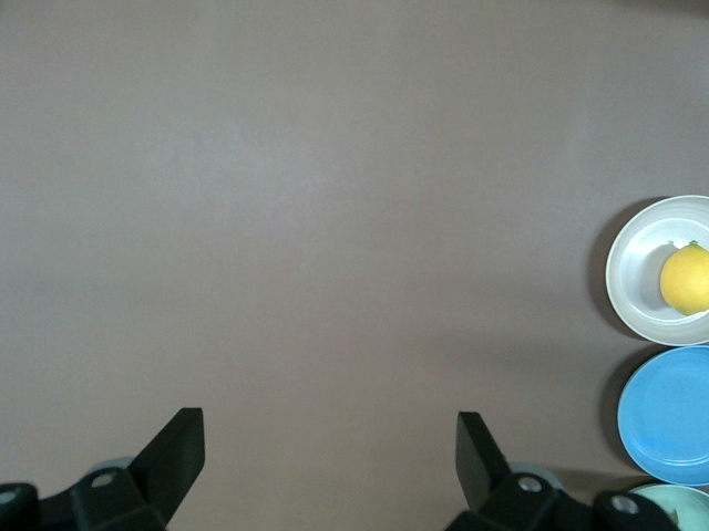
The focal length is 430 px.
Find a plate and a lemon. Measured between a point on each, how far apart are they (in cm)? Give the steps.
Plate: at (663, 406), depth ~ 59.3 cm
Lemon: at (685, 270), depth ~ 52.9 cm
Offset across the image ~ 19.1 cm
Depth offset = 59.3 - 52.9 = 6.4 cm
Total distance = sqrt(offset across the image**2 + depth offset**2) = sqrt(19.1**2 + 6.4**2) = 20.1 cm
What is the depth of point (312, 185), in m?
0.601
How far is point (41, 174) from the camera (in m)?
0.624
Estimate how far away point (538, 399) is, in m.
0.611
